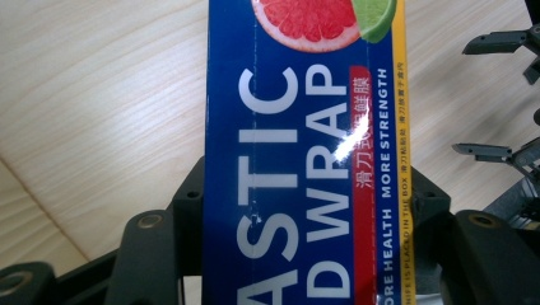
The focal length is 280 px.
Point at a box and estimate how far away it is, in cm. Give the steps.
Location: (308, 221)
Endpoints: (205, 152), (409, 152)
Span in pixels = 409 - 205 = 204 px
Physical span ≈ 5.4 cm
Depth = focal length * physical span / span in pixels = 280 * 5.4 / 204 = 7.4 cm
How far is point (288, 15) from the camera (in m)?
0.07
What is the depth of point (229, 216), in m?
0.07
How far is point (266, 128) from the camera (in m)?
0.07
